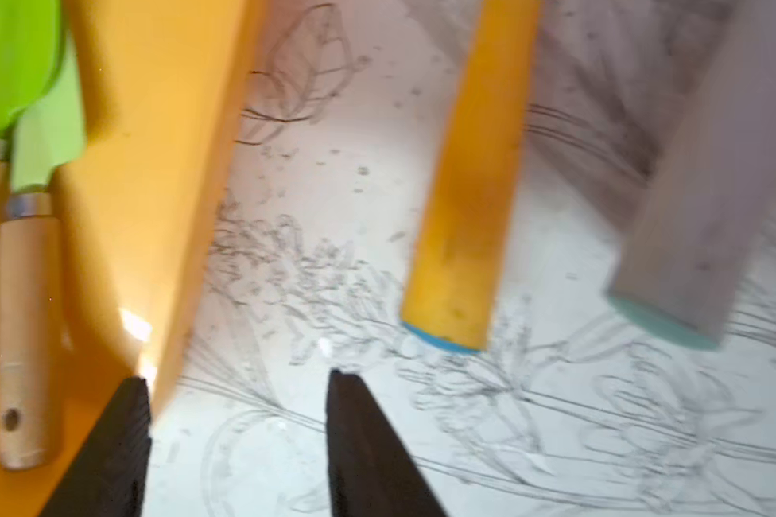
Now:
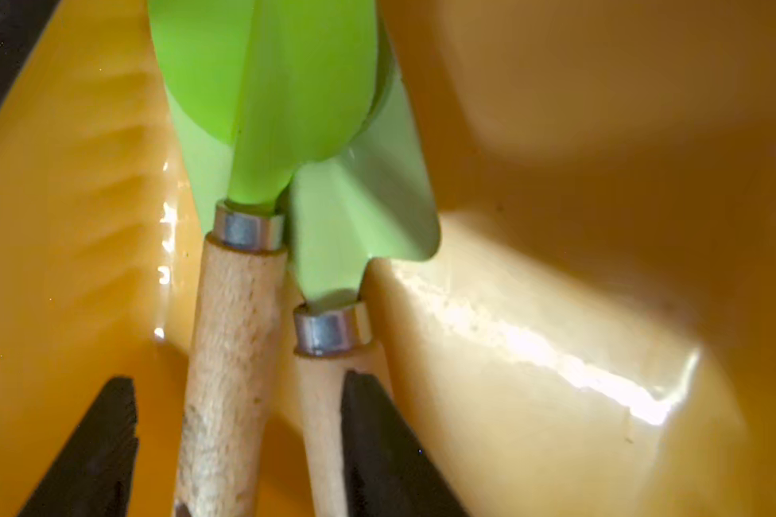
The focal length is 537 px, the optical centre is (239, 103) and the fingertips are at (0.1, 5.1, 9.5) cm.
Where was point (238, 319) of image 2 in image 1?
out of view
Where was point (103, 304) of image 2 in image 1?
out of view
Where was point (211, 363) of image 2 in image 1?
out of view
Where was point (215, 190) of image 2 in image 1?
out of view
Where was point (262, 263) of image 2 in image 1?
out of view
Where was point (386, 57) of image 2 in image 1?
[63, 47]
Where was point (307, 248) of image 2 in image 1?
[18, 162]
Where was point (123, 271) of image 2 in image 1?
out of view
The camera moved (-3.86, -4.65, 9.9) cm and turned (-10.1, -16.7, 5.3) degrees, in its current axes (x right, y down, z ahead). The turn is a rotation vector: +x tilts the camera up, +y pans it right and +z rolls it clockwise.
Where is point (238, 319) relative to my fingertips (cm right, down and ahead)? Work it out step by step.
In image 1: out of view, so can't triangulate
Depth ≈ 12.8 cm
Right of the camera ≈ 0.0 cm
Down from the camera ≈ 4.8 cm
Offset = (right, down, depth) − fingertips = (0.0, 4.8, 12.8) − (0.1, 5.1, 9.5) = (-0.1, -0.3, 3.3) cm
Is that point where the fingertips would close? no
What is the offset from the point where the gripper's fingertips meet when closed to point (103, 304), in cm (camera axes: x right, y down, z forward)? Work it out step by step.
In image 1: out of view, so can't triangulate
Depth ≈ 16.6 cm
Right of the camera ≈ -4.2 cm
Down from the camera ≈ 5.8 cm
Offset = (right, down, depth) − fingertips = (-4.2, 5.8, 16.6) − (0.1, 5.1, 9.5) = (-4.3, 0.7, 7.1) cm
Is that point where the fingertips would close? no
